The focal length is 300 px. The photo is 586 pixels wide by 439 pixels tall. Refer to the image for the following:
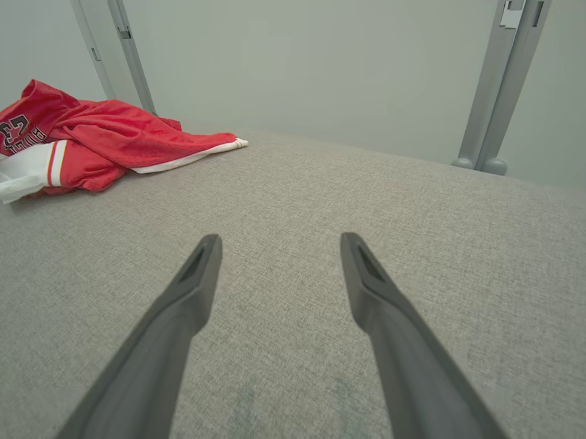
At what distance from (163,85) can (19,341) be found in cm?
91.3

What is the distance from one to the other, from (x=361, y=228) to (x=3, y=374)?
25.2 cm

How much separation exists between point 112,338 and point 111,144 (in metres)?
0.22

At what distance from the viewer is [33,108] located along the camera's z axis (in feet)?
1.00

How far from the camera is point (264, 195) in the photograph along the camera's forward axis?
0.914 ft

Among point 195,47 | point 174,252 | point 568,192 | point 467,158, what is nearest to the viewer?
point 174,252

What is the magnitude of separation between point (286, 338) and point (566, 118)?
59.8 centimetres

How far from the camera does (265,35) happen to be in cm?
65.3

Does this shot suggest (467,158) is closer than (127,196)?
No

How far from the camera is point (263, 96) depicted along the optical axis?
2.435ft

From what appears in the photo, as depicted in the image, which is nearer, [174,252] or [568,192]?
[174,252]

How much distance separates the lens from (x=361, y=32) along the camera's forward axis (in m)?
0.56

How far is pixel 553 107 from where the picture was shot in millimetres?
498

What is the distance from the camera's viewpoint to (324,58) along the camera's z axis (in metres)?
0.62

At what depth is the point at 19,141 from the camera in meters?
0.31

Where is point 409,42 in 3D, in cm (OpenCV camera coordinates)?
(20.4, -31.2, 53.5)

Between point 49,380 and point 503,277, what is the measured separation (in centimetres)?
27.4

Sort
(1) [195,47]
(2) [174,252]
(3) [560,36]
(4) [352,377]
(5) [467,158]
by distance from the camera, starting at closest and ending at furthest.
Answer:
1. (4) [352,377]
2. (2) [174,252]
3. (3) [560,36]
4. (5) [467,158]
5. (1) [195,47]

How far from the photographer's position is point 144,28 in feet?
2.66

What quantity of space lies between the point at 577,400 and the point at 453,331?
0.180 ft

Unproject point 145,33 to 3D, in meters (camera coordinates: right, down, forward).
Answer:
(-0.424, -0.539, 0.819)

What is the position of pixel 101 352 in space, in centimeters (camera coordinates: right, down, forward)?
(-11.2, 7.8, 16.5)

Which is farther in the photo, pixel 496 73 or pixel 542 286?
pixel 496 73
